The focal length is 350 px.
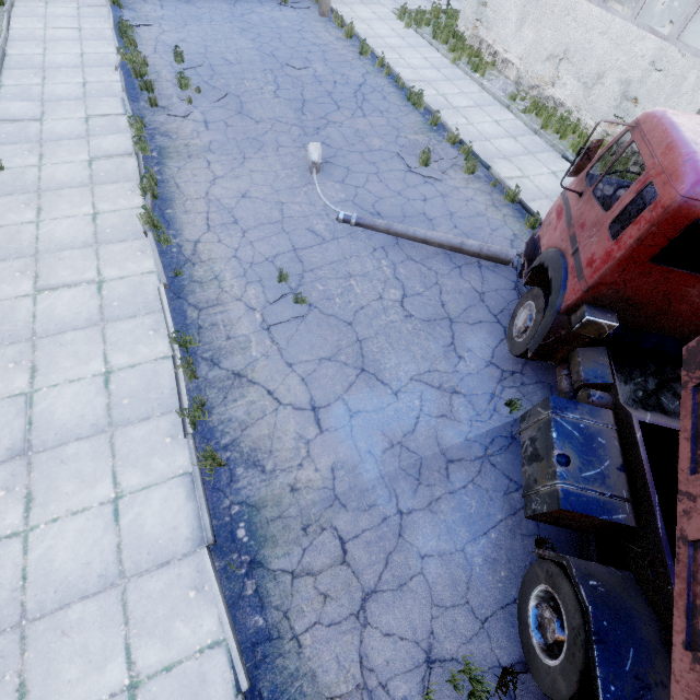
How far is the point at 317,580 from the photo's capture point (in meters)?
4.39

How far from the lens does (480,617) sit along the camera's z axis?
440 centimetres

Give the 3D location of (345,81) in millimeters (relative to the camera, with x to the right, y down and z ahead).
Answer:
(-170, -9260, 12070)

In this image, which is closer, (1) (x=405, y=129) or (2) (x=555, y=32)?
(1) (x=405, y=129)

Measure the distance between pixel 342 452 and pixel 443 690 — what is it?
2.91m

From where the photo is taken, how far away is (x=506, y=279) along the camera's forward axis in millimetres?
7738

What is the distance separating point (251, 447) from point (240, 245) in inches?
170

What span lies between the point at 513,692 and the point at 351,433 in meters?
3.53

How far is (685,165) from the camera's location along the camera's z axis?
11.5 ft

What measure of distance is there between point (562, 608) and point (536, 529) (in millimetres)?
1414

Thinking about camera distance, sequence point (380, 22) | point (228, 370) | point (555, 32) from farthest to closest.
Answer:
1. point (380, 22)
2. point (555, 32)
3. point (228, 370)

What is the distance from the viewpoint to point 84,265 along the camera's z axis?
6.61m

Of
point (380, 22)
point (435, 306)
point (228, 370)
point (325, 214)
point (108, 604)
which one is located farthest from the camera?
point (380, 22)

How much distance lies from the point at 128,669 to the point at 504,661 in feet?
14.1

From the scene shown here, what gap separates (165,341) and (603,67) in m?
14.9

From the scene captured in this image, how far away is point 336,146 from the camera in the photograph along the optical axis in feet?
32.2

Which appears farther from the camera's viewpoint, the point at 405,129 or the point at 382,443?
the point at 405,129

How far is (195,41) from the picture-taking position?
40.8 ft

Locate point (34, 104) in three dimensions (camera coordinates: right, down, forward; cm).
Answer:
(-828, -645, 919)

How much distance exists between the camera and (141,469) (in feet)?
15.9

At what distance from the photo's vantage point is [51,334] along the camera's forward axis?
5.79m

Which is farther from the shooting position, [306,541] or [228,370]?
[228,370]

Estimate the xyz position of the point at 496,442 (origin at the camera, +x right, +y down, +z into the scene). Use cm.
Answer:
(237, 150, 567)
